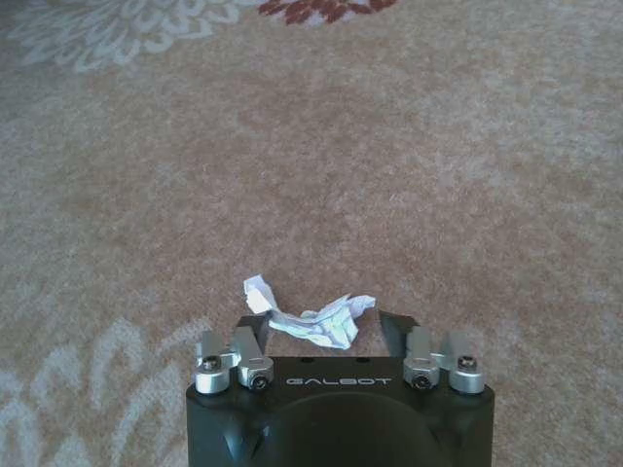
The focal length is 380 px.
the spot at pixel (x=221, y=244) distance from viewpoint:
29.9 cm
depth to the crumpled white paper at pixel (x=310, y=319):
24.3 cm
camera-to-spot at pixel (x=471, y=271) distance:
25.1 cm
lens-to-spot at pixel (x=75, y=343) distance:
27.5 cm
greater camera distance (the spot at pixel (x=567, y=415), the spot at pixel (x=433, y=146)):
The spot at pixel (x=433, y=146)
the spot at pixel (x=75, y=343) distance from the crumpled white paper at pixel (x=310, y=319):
17.6 cm
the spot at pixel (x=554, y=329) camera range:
22.3 cm
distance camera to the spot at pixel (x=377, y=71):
37.8 cm
